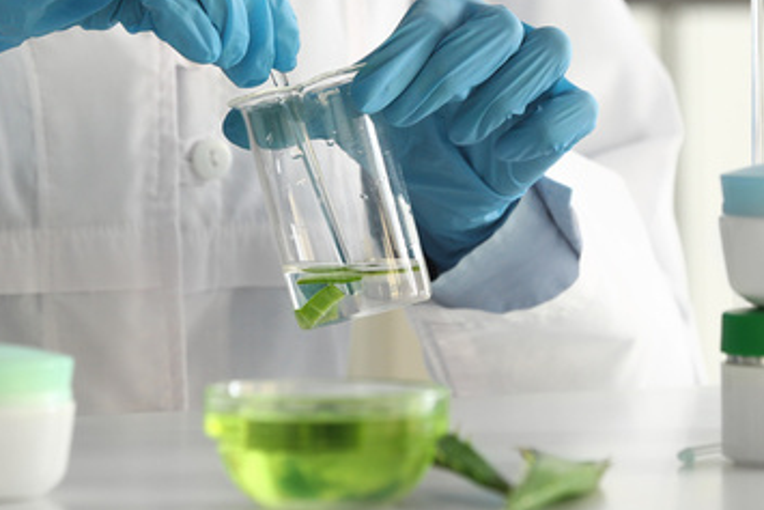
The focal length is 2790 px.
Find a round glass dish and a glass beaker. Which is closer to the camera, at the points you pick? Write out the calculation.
Round glass dish: pixel (326, 440), depth: about 74.9 cm
Glass beaker: pixel (334, 201), depth: about 90.6 cm
Compare the depths: 74.9 < 90.6
Closer: round glass dish
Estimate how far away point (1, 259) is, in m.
1.153
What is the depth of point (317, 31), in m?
1.218
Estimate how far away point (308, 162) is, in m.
0.903
